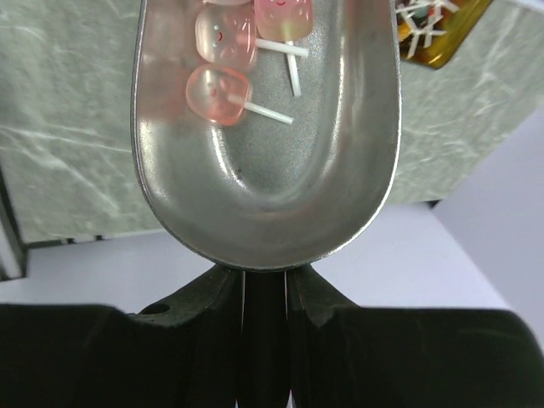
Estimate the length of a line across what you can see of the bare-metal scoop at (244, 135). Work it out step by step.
Real span ≈ 8.3 cm
Edges: (133, 135), (399, 135)
Span in the image = 399 − 133 = 266 px
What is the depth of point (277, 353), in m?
0.102
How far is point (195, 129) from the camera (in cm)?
11.7
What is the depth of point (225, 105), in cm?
12.1
